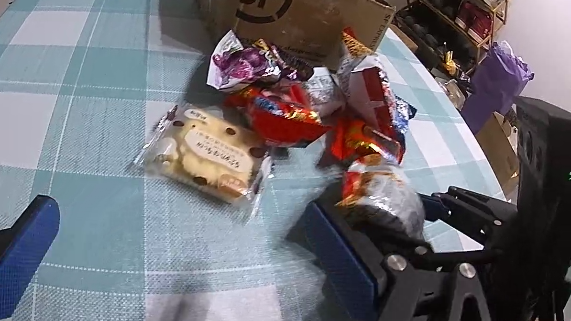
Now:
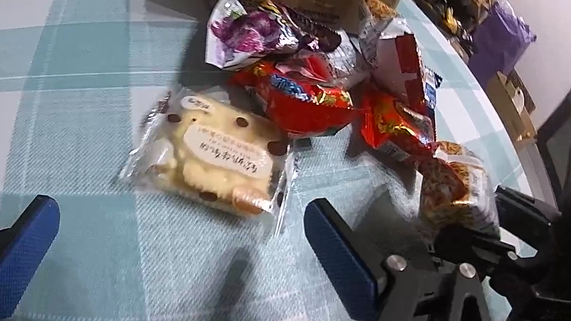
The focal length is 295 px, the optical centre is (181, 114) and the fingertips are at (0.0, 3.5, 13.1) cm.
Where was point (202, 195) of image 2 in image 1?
[195, 180]
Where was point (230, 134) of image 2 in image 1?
[220, 139]
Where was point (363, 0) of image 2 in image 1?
[343, 41]
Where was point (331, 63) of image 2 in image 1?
[309, 92]
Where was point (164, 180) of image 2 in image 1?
[167, 167]
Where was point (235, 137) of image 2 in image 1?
[224, 141]
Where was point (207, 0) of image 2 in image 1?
[212, 37]
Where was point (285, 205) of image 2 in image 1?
[260, 196]
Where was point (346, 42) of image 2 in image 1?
[326, 76]
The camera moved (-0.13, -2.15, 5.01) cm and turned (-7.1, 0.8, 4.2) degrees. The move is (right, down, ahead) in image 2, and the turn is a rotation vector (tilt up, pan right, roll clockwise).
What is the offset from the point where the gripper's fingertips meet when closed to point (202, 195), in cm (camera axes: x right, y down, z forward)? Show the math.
In image 1: (195, 180)
Lens distortion: small
Without the rotation = (195, 180) rotated by (7.1, -0.8, -4.2) degrees = (194, 141)
Shift in y = 141 - 195 = -54 px
Pixels from centre = 141 - 114 = 27 px
Depth = (focal length * move down - pixels from centre * move ahead) / shift = (295 * (-2.15) - 27 * 5.01) / (-54) = (-634.25 - 135.27) / (-54) = -769.52 / (-54) = 14.3 cm
Right of the camera = (x - centre x) * depth / focal length = (202 - 181) * 14.3 / 295 = 1.0 cm
Down from the camera = (y - centre y) * depth / focal length = (195 - 114) * 14.3 / 295 = 3.9 cm
From the fingertips = (right, down, depth) - fingertips = (1.0, 3.9, 14.3) - (0.0, 3.5, 13.1) = (1.0, 0.4, 1.2) cm
Between the fingers? maybe
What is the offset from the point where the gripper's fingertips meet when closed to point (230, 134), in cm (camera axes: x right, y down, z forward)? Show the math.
In image 1: (220, 139)
Lens distortion: small
Without the rotation = (220, 139) rotated by (7.1, -0.8, -4.2) degrees = (216, 100)
Shift in y = 100 - 134 = -34 px
Pixels from centre = 100 - 114 = -14 px
Depth = (focal length * move down - pixels from centre * move ahead) / shift = (295 * (-2.15) - (-14) * 5.01) / (-34) = (-634.25 - (-70.14)) / (-34) = -564.11 / (-34) = 16.6 cm
Right of the camera = (x - centre x) * depth / focal length = (230 - 181) * 16.6 / 295 = 2.8 cm
Down from the camera = (y - centre y) * depth / focal length = (134 - 114) * 16.6 / 295 = 1.1 cm
From the fingertips = (right, down, depth) - fingertips = (2.8, 1.1, 16.6) - (0.0, 3.5, 13.1) = (2.8, -2.4, 3.5) cm
Between the fingers? no
